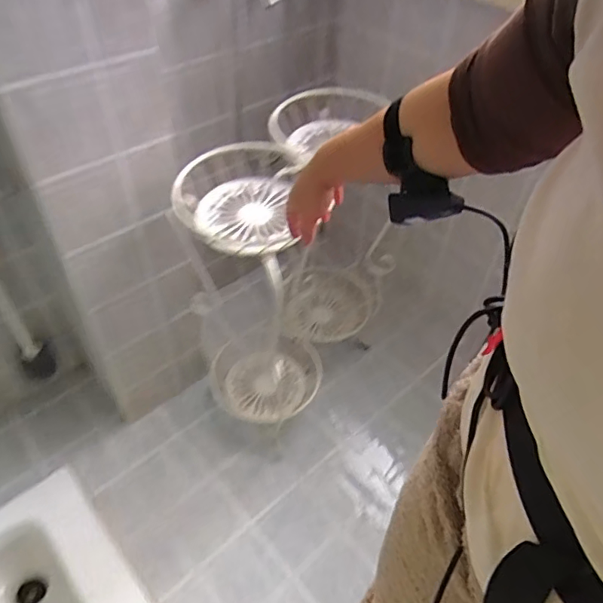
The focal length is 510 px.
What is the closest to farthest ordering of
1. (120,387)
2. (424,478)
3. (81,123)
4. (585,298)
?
(585,298) → (424,478) → (81,123) → (120,387)

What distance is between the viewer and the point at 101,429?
132.0 cm

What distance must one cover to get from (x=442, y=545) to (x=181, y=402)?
1045 millimetres

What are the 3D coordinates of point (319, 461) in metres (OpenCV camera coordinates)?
(0.048, 0.416, 1.319)

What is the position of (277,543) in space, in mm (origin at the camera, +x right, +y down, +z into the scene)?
(-55, 556, 1168)

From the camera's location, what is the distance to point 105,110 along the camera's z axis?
89.1 cm

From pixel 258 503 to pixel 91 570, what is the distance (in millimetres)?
386

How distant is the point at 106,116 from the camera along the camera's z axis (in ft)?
2.985

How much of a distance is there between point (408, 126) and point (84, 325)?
0.858 metres

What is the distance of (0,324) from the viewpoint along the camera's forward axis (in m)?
1.162

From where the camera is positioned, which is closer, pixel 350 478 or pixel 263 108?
pixel 350 478

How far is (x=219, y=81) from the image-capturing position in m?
1.268

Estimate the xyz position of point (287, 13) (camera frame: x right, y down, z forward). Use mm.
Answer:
(-35, -724, 1278)

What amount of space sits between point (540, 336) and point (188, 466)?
1209 millimetres

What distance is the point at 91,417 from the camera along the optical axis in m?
1.334

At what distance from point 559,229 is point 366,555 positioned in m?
1.106

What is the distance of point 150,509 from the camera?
1.205 m

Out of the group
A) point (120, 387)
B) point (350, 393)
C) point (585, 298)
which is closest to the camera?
point (585, 298)

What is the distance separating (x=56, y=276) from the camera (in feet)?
3.911

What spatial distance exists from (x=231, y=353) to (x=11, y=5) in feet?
3.020

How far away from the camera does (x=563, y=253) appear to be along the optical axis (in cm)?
21.4

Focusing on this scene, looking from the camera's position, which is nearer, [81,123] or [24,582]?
[81,123]

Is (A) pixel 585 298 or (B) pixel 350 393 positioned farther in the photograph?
(B) pixel 350 393
